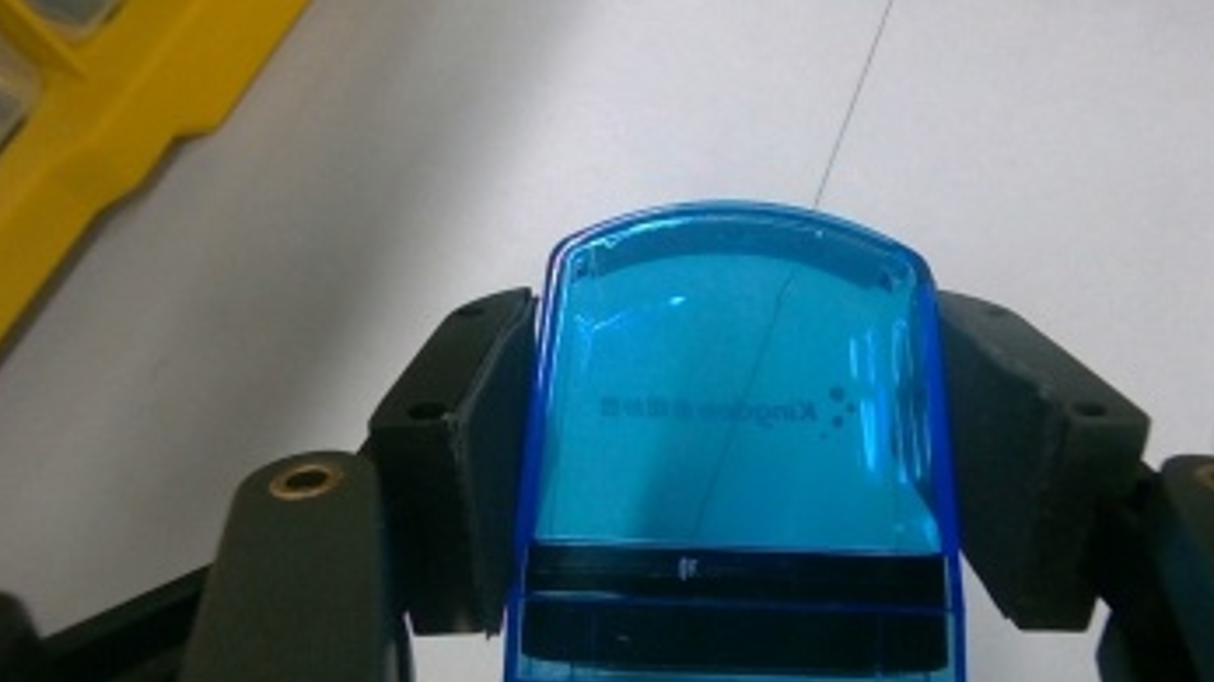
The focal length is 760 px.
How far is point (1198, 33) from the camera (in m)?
0.19
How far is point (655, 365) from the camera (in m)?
0.10
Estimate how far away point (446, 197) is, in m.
0.18
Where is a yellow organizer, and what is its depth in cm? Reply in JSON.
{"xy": [148, 75], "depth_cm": 16.3}
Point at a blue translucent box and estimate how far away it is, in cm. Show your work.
Position in the image: (739, 533)
Edge pixels: (526, 452), (946, 452)
Apparent size = 946 - 526 = 420 px
Physical size ≈ 5.2 cm
Depth = focal length · physical size / apparent size = 760 · 5.2 / 420 = 9.4 cm
